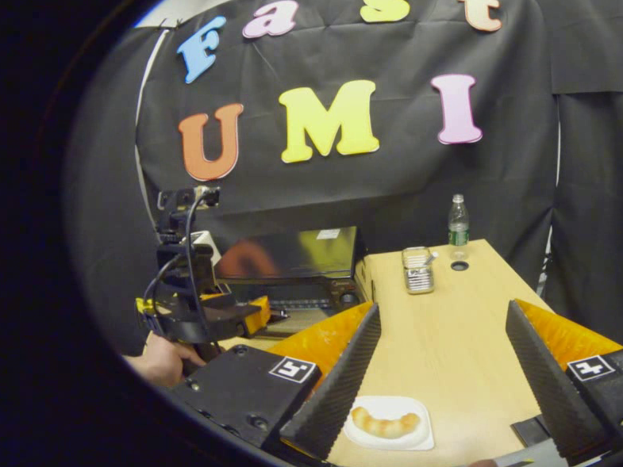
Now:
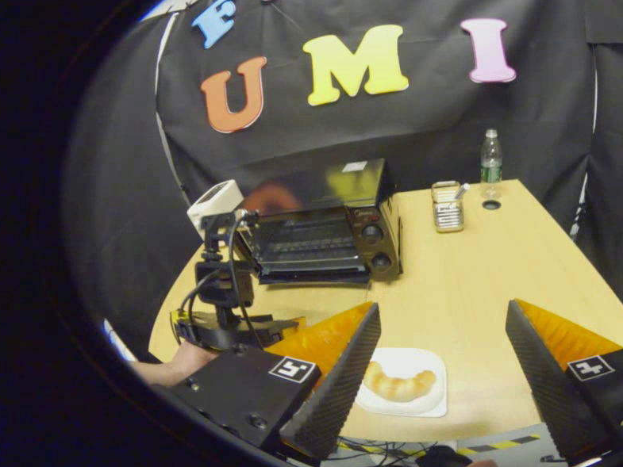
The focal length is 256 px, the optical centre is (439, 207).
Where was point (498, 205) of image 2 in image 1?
[465, 266]
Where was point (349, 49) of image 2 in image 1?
[323, 105]
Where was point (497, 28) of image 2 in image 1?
[465, 84]
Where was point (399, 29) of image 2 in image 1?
[372, 86]
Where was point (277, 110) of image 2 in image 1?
[251, 163]
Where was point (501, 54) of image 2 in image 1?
[469, 113]
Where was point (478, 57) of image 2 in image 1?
[446, 117]
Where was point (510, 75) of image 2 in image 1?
[476, 135]
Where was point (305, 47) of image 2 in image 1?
[281, 98]
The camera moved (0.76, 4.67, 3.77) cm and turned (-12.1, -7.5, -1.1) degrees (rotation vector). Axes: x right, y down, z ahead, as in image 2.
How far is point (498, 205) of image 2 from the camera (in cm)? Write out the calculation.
Match in image 1: (465, 266)
Lens distortion: too large to triangulate
Depth: about 72.7 cm
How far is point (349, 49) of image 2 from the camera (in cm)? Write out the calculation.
Match in image 1: (323, 105)
Lens distortion: too large to triangulate
Depth: about 69.1 cm
